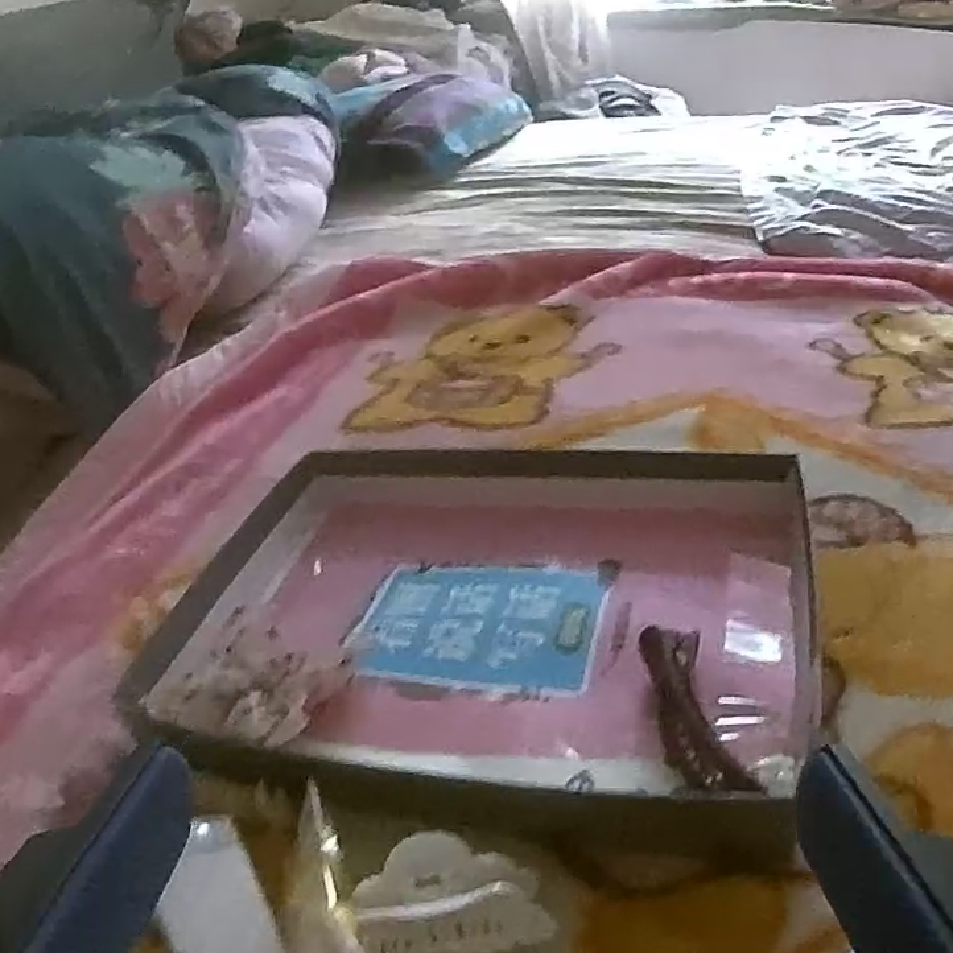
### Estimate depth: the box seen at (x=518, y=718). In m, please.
0.349

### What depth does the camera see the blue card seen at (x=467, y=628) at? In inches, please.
15.7

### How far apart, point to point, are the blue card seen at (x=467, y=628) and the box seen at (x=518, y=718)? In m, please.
0.064

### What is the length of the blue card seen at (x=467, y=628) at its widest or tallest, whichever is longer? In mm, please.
123

